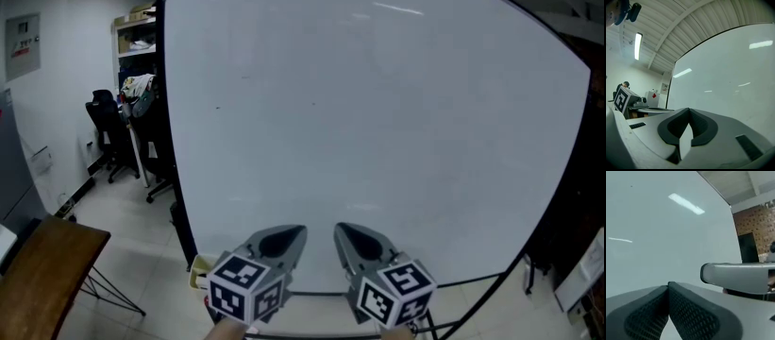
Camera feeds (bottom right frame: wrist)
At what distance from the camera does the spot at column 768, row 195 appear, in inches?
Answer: ~93.6 inches
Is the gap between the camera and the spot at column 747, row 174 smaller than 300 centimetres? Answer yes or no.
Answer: yes
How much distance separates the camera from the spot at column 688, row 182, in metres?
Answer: ~0.385 metres
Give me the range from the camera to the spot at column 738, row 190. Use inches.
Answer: ~97.1 inches
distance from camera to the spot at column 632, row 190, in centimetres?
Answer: ~18.2 centimetres
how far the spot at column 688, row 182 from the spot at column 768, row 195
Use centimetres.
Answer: ~298.1 centimetres
